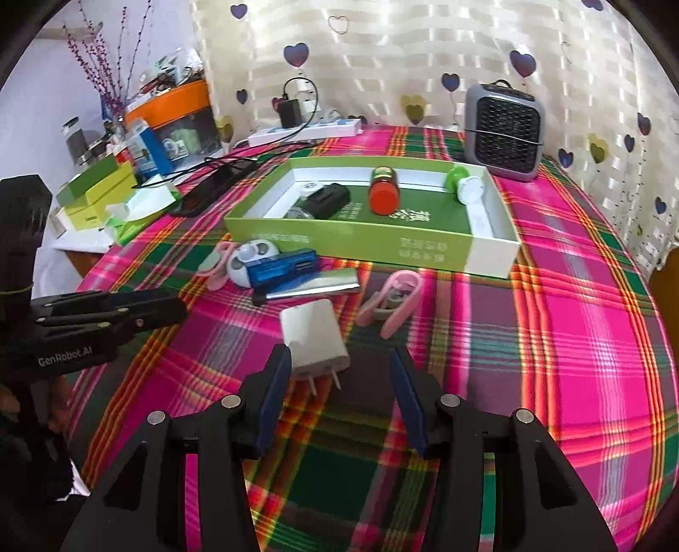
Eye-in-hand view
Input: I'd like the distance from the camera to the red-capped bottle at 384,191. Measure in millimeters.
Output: 222 mm, roughly.
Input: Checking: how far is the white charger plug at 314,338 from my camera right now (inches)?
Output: Roughly 5.5 in.
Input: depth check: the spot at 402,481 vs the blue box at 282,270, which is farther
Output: The blue box at 282,270 is further.
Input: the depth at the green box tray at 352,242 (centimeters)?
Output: 19.2 cm or so.
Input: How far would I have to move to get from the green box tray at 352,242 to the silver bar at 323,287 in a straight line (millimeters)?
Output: Best guess: 41 mm.
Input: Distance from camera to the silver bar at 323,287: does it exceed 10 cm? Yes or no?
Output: Yes.
